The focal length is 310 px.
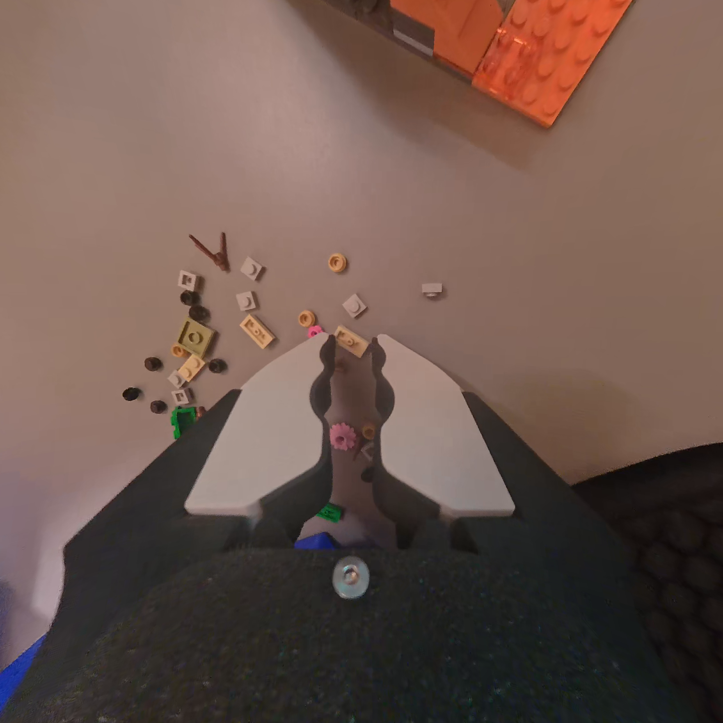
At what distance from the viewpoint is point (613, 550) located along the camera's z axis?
132 mm

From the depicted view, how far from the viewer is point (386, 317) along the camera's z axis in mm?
143

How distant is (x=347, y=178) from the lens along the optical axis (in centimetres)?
13.0

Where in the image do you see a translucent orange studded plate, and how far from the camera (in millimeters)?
(550, 55), 105 millimeters

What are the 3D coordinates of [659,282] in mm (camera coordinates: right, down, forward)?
(114, -31, 122)

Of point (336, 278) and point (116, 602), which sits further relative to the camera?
point (336, 278)

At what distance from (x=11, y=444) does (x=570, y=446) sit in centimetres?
33.4

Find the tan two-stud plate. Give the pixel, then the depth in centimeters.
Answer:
(351, 342), 14.3 centimeters

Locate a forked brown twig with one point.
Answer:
[220,260]

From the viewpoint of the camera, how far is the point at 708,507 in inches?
4.88

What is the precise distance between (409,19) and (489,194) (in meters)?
0.06

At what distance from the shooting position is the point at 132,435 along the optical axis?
0.19 m

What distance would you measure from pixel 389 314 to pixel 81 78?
0.17m

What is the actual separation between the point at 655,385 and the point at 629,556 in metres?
0.07

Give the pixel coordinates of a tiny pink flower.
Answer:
(314, 332)

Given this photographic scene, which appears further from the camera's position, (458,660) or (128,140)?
(128,140)

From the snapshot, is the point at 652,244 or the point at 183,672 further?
the point at 652,244

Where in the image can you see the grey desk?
(144, 107)

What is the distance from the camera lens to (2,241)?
6.46 inches

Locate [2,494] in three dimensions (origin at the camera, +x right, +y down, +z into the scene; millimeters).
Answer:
(-256, 94, 221)

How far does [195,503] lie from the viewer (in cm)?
6.2

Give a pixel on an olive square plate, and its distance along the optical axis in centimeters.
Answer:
[195, 336], 15.8 centimeters

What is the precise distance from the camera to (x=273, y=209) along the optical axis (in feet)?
0.45
